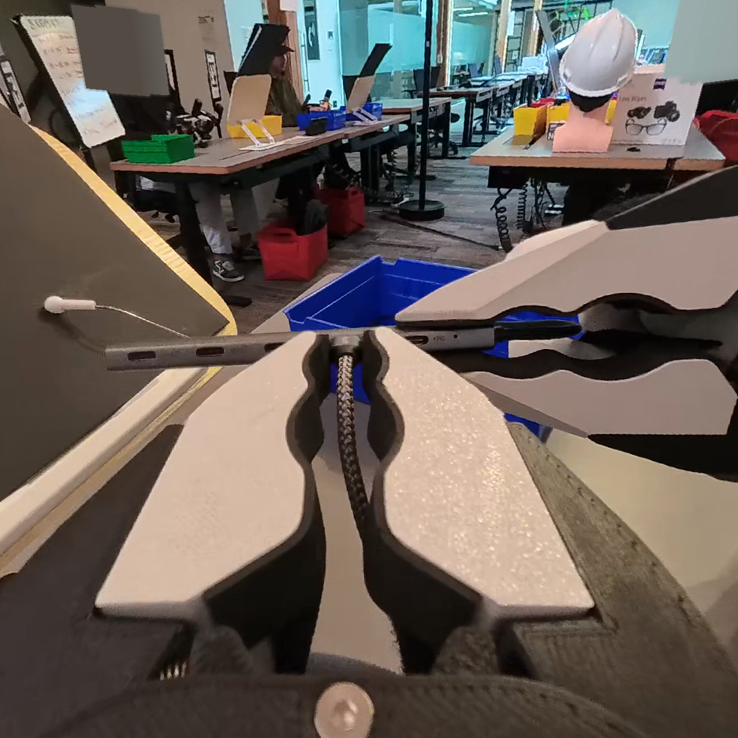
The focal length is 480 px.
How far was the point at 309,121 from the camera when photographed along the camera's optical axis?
10.310 ft

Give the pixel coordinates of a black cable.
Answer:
(533,328)

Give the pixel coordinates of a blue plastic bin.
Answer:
[369,298]

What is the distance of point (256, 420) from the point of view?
9.4cm

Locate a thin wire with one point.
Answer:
(140,314)

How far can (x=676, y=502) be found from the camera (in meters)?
0.424

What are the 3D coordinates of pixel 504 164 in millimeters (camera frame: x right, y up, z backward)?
(460, 701, -1704)

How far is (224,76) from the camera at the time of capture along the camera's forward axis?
12.116ft

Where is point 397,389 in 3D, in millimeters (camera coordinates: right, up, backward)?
(6, -5, -104)

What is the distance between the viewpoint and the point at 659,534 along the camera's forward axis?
39.7 centimetres

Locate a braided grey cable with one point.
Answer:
(348, 429)

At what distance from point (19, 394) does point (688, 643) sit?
284 mm

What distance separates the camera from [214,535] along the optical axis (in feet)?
0.231

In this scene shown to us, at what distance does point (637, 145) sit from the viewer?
1.765m

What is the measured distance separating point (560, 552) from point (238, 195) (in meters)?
3.293

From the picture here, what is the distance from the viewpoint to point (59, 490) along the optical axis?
8.43 inches

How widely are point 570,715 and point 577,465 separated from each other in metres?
0.458
